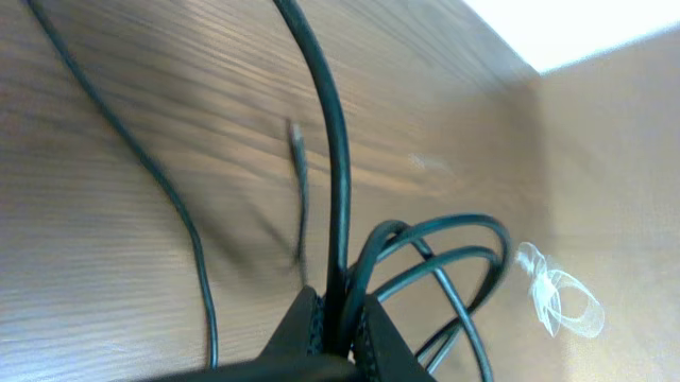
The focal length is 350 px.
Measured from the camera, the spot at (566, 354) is 72.9 cm away.
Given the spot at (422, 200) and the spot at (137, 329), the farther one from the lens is the spot at (422, 200).
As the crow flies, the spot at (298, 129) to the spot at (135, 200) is 14.1 cm.
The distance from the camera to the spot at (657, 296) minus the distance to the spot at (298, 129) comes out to 34.3 cm.
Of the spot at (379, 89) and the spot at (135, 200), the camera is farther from the spot at (379, 89).
